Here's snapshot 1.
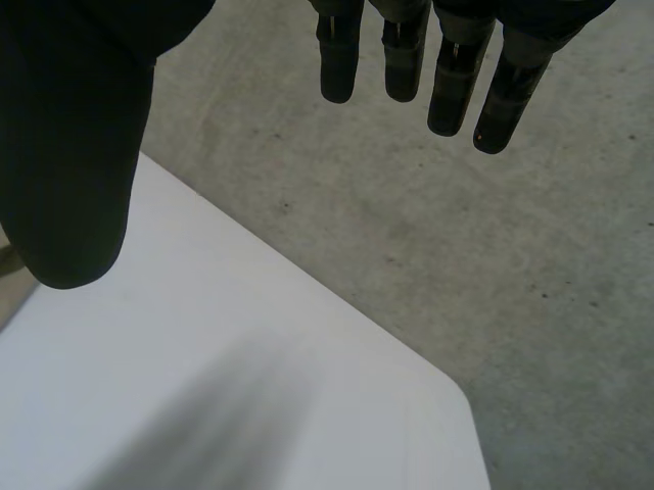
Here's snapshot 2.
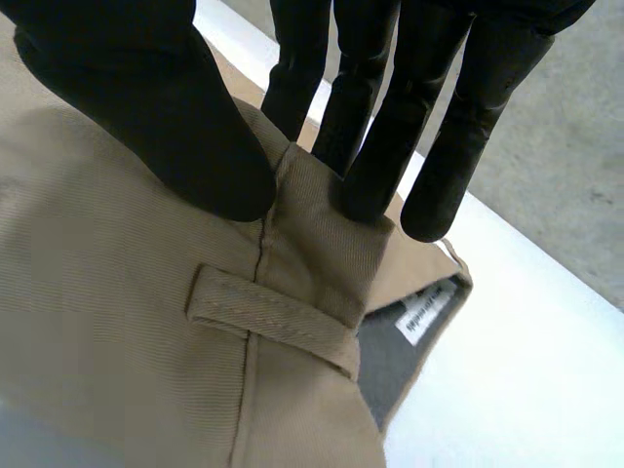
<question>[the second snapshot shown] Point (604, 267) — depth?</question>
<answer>57.2 centimeters or so.</answer>
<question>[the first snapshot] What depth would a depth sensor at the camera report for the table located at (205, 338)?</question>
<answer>Depth: 40.5 centimeters.</answer>
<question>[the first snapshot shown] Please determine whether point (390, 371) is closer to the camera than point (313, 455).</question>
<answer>no</answer>
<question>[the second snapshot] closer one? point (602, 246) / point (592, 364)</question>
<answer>Point (592, 364) is in front.</answer>
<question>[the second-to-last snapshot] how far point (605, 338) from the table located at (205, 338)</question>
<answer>Around 61.4 centimeters, point to point.</answer>
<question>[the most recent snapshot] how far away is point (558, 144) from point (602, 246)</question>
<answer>Best guess: 16.5 centimeters.</answer>
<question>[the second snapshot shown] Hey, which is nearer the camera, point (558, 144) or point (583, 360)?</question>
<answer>It's point (583, 360).</answer>
